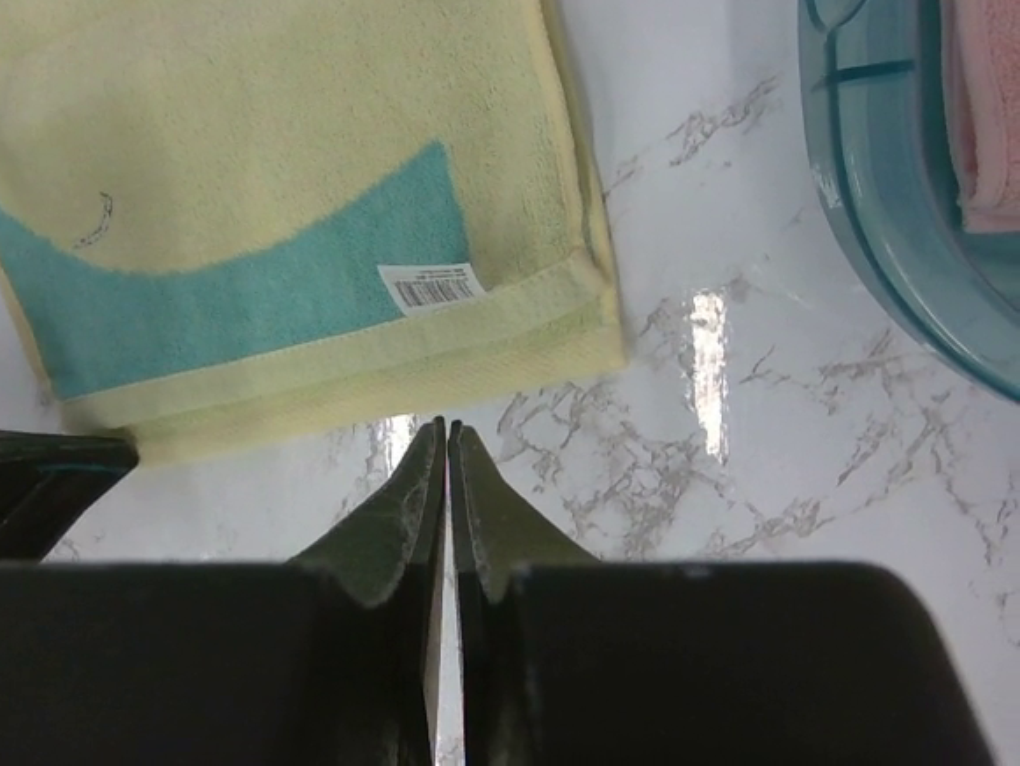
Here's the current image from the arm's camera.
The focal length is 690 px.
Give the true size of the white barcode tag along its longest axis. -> 1.4 inches
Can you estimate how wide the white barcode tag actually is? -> 0.6 inches
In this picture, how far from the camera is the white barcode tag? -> 10.0 inches
